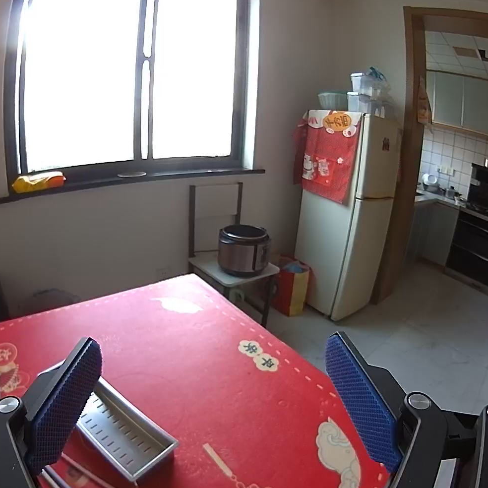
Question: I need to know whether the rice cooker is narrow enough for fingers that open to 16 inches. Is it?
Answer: Yes.

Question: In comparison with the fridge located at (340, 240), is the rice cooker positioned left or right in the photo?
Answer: Left.

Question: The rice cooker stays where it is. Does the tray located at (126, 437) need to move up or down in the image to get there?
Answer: Up.

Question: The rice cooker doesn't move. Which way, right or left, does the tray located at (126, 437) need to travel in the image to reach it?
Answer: Right.

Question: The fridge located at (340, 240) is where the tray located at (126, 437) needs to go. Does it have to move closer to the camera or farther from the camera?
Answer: Farther.

